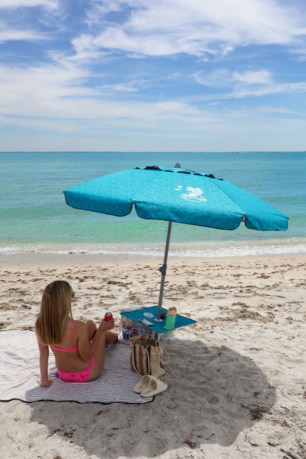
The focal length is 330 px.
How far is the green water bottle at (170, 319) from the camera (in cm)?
380.1
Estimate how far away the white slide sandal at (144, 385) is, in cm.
347.6
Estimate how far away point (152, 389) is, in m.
3.418
